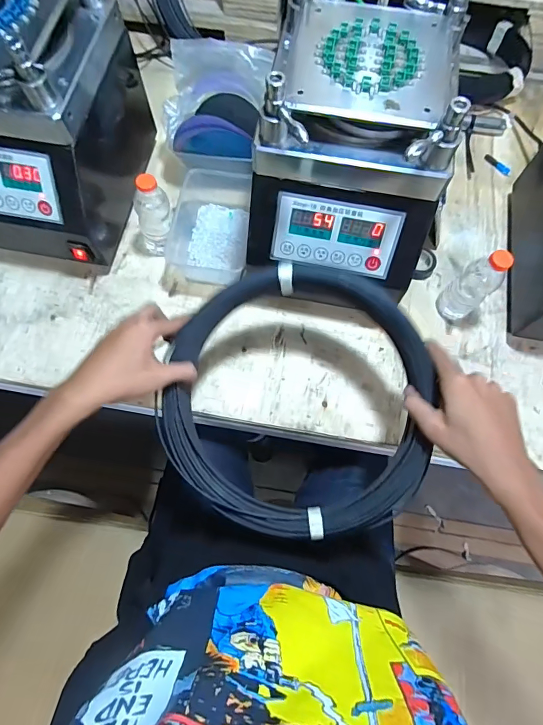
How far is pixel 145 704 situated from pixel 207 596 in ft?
0.375

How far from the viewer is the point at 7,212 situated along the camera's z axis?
1.809 ft

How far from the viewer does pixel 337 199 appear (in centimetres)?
48.2

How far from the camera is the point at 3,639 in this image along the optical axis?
0.593 metres

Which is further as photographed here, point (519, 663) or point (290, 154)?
point (519, 663)

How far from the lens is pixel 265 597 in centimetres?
37.9

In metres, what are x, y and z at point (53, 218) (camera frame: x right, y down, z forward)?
(-0.292, -0.194, 0.547)

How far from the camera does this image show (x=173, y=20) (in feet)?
2.434

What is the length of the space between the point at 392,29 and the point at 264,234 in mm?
256

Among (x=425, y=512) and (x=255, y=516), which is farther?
(x=425, y=512)

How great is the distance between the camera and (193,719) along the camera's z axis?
0.818 feet

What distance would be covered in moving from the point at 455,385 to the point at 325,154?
28.0cm

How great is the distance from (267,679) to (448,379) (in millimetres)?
298

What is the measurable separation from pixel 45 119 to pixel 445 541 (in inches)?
52.85

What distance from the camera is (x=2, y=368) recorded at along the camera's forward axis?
601mm

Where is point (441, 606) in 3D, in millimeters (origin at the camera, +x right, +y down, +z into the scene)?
(257, 368, 626)

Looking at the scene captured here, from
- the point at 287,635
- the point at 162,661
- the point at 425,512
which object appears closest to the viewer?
the point at 162,661

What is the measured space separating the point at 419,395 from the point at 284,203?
0.275 meters

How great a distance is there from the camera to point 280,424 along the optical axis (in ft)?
1.914

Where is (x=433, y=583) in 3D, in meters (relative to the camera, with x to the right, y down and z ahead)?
(0.250, 0.341, 0.637)

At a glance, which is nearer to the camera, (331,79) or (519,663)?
(331,79)

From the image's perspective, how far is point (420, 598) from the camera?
0.638m

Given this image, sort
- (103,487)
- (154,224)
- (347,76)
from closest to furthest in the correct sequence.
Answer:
1. (347,76)
2. (154,224)
3. (103,487)
